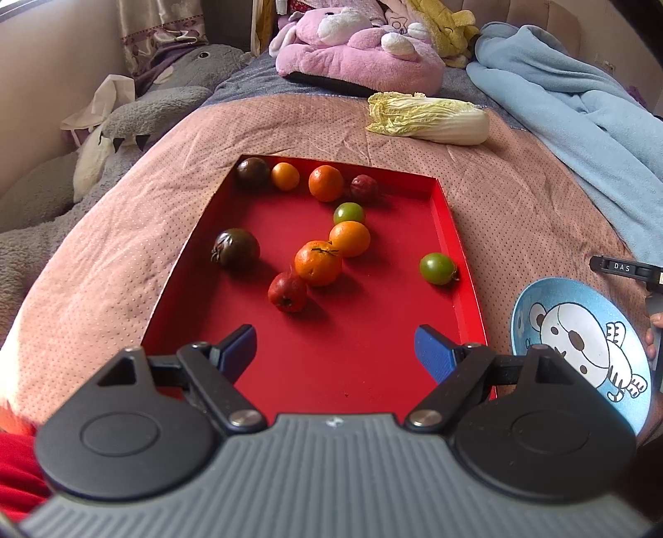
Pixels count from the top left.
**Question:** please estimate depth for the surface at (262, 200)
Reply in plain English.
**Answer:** Approximately 33.3 cm.

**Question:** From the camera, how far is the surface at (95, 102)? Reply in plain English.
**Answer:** 73.5 cm, roughly.

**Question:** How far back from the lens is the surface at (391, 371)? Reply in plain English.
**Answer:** It's roughly 21.8 cm from the lens.

